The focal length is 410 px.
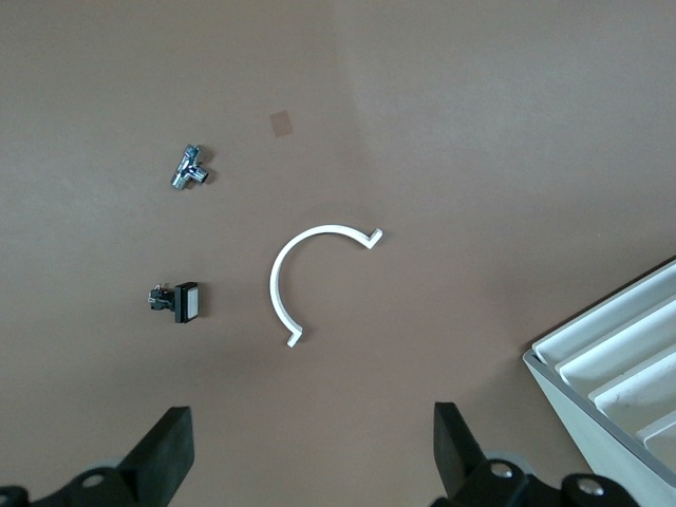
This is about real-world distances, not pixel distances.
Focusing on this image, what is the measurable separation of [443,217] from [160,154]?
383mm

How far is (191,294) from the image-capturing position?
0.539m

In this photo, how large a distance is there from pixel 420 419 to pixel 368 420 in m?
0.077

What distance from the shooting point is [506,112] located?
1.747 ft

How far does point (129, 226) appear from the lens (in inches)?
21.52

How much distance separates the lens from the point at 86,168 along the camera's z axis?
53.5 centimetres

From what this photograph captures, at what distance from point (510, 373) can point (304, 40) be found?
0.532 metres

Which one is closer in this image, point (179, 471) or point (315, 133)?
point (179, 471)

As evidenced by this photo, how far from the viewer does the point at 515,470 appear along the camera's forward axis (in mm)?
103

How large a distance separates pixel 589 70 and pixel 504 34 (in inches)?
4.81

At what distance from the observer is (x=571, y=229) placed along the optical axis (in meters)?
0.556

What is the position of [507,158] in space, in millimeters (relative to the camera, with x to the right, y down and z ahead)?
(221, -132, 541)

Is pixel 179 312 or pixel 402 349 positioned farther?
pixel 402 349

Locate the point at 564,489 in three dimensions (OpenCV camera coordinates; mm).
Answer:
(54, 56, 98)

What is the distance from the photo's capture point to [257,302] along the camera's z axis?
22.19 inches

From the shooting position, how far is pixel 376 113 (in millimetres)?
530

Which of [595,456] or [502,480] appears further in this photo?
[595,456]
